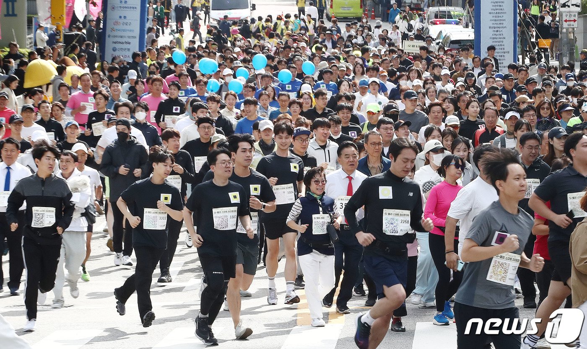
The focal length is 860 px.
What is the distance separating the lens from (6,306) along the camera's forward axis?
10.1m

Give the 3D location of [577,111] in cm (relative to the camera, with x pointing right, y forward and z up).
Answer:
(518, 1562, 114)

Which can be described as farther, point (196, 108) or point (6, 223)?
point (196, 108)

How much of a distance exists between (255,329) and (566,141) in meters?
3.63

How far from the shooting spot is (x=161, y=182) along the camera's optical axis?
30.1ft

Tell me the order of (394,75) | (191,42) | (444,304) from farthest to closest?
(191,42), (394,75), (444,304)

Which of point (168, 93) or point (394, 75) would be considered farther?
point (394, 75)

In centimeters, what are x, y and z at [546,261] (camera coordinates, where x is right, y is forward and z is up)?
(227, 771, -78)

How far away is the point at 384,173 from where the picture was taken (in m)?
7.67

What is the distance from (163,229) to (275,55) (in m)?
17.3

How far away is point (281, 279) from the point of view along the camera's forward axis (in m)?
11.5

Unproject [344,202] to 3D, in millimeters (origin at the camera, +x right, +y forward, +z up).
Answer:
(554, 9328, -301)

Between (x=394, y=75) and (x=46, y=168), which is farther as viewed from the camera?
(x=394, y=75)

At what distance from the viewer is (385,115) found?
14266 millimetres

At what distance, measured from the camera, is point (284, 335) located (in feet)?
28.0

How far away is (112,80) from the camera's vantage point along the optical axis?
19.2 metres

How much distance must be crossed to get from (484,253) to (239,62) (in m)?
16.8

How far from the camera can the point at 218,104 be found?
45.5 feet

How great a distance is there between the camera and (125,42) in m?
23.1

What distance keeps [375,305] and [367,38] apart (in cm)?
3008

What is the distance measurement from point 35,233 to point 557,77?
1756cm

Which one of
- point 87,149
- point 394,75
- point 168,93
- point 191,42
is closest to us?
point 87,149

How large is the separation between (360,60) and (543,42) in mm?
12491
